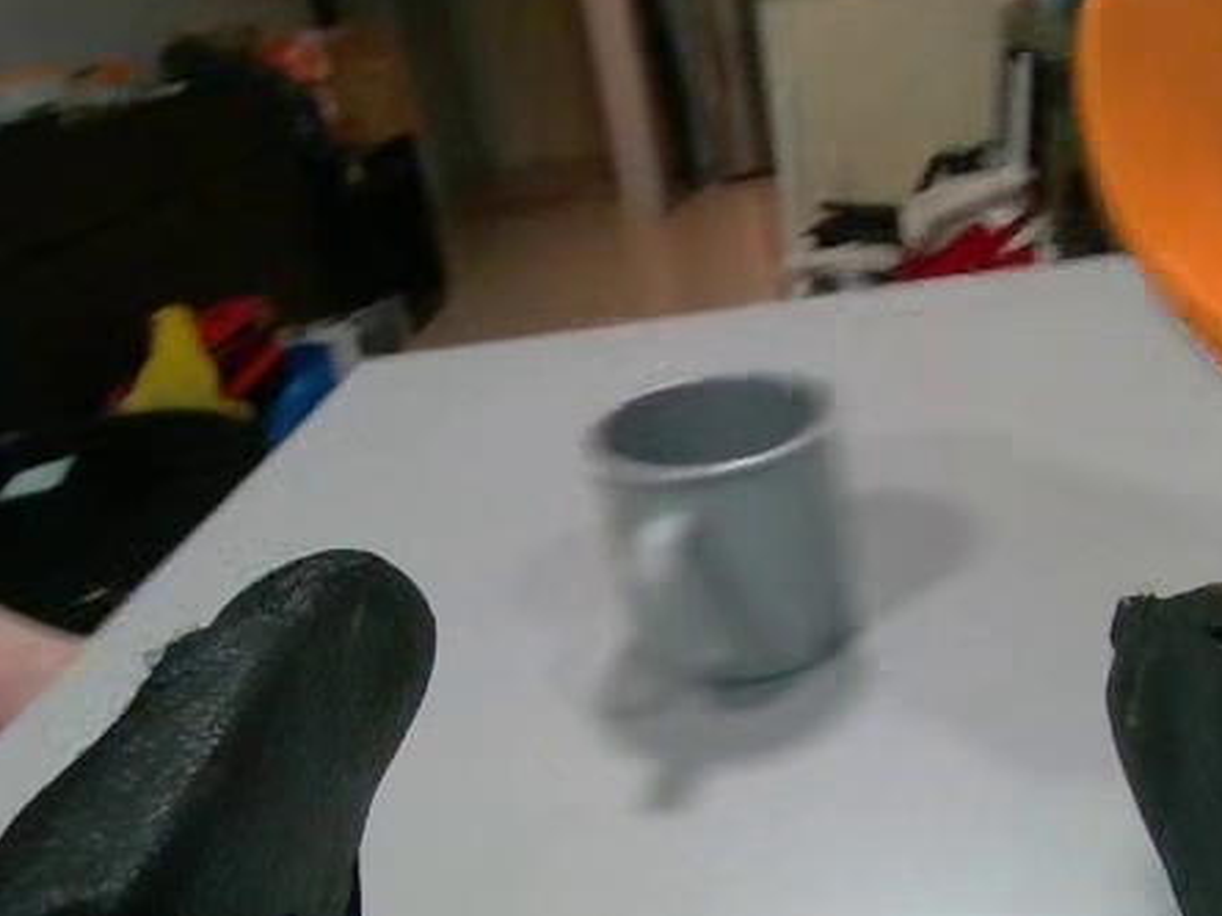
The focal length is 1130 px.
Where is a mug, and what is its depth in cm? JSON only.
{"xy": [729, 525], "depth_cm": 32.7}
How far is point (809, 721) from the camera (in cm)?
34.0
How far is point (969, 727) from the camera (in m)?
0.326
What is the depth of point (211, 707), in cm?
6.9
